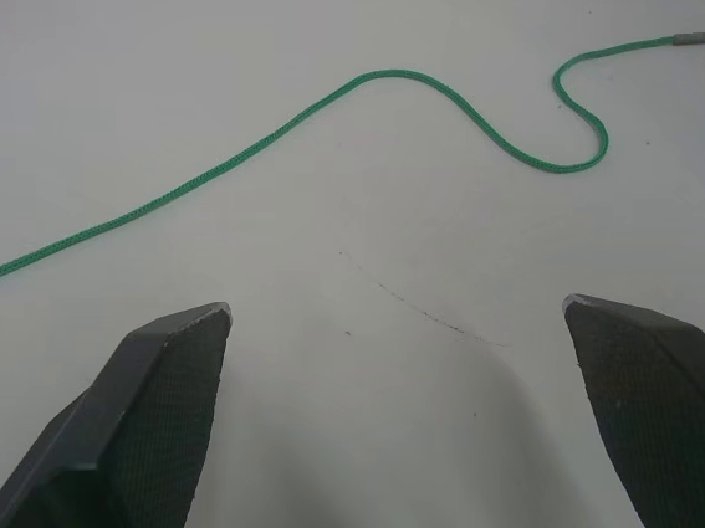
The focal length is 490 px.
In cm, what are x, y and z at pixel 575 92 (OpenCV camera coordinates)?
(9.2, -7.1, 20.2)

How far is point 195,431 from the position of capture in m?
0.081

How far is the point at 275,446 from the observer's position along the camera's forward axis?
115 millimetres

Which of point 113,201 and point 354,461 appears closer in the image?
point 354,461

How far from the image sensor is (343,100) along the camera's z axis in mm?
192

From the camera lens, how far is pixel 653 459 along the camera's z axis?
7.1cm

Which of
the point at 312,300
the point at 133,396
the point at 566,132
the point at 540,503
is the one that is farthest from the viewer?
the point at 566,132

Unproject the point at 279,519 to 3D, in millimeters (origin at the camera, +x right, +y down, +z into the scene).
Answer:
(-16, 57, 107)

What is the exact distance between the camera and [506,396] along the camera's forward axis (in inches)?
4.86

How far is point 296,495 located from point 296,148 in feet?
0.371

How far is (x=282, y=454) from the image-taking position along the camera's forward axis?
0.115 meters

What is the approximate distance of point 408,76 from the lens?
0.200m

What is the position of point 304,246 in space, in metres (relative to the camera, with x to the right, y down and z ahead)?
(-0.015, -0.005, 0.149)

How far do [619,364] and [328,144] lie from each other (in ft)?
0.408

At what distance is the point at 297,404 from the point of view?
0.122 meters

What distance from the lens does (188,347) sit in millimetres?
78

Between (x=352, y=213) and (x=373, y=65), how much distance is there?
0.277 ft

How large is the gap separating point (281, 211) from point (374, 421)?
7.2cm

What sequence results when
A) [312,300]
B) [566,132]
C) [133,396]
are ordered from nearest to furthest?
[133,396]
[312,300]
[566,132]

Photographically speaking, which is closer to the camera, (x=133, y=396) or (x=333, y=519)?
(x=133, y=396)

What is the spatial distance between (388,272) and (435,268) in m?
0.014

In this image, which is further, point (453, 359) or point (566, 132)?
point (566, 132)

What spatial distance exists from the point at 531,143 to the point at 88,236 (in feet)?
0.506
